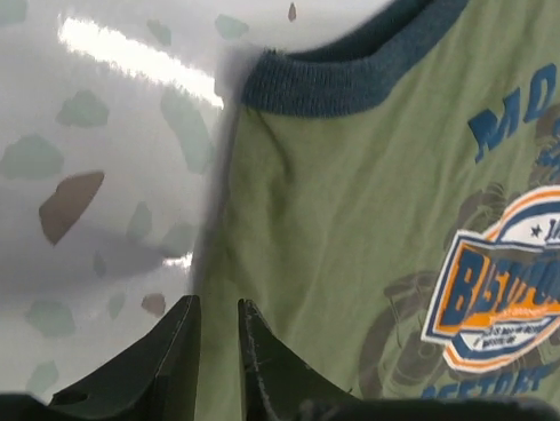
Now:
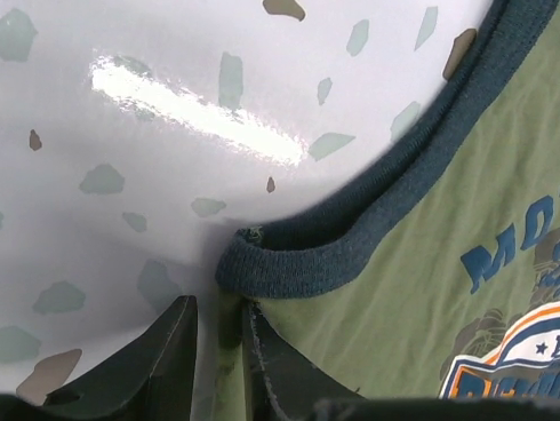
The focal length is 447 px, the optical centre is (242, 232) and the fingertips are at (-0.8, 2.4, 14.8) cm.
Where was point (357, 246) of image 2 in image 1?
[382, 67]
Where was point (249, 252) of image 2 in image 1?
[279, 64]
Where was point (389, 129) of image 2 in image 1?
out of view
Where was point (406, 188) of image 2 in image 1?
[425, 24]
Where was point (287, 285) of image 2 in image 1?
[315, 100]
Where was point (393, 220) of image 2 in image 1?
[411, 59]
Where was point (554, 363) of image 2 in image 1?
[546, 251]
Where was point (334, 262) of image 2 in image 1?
[361, 78]
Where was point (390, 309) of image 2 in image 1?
[401, 168]
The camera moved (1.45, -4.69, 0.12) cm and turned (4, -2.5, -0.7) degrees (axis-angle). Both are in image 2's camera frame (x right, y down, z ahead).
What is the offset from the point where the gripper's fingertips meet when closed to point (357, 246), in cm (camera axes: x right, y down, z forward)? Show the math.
In image 1: (382, 67)
Lens distortion: small
Corrected for the turn = (382, 67) rotated by (-4, 2.5, 0.7) degrees = (402, 101)
Disparity in y = 101 - 246 = -145 px
Pixels from centre = 101 - 232 = -131 px
Depth = (focal length * move down - pixels from centre * move ahead) / disparity = (447 * (-4.69) - (-131) * 0.12) / (-145) = (-2096.43 - (-15.72)) / (-145) = -2080.71 / (-145) = 14.3 cm
Right of the camera = (x - centre x) * depth / focal length = (357 - 242) * 14.3 / 447 = 3.7 cm
Down from the camera = (y - centre y) * depth / focal length = (246 - 232) * 14.3 / 447 = 0.4 cm
From the fingertips = (right, down, depth) - fingertips = (3.7, 0.4, 14.3) - (-0.8, 2.4, 14.8) = (4.5, -2.0, -0.5) cm
Between the fingers? maybe
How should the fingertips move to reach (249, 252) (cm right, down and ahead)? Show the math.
In image 1: (279, 64)
Lens distortion: small
Corrected for the turn = (279, 64) rotated by (-4, 2.5, 0.7) degrees = (299, 99)
Disparity in y = 99 - 252 = -153 px
Pixels from centre = 99 - 232 = -133 px
Depth = (focal length * move down - pixels from centre * move ahead) / disparity = (447 * (-4.69) - (-133) * 0.12) / (-153) = (-2096.43 - (-15.96)) / (-153) = -2080.47 / (-153) = 13.6 cm
Right of the camera = (x - centre x) * depth / focal length = (249 - 242) * 13.6 / 447 = 0.2 cm
Down from the camera = (y - centre y) * depth / focal length = (252 - 232) * 13.6 / 447 = 0.6 cm
From the fingertips = (right, down, depth) - fingertips = (0.2, 0.6, 13.6) - (-0.8, 2.4, 14.8) = (1.0, -1.8, -1.2) cm
Between the fingers? no
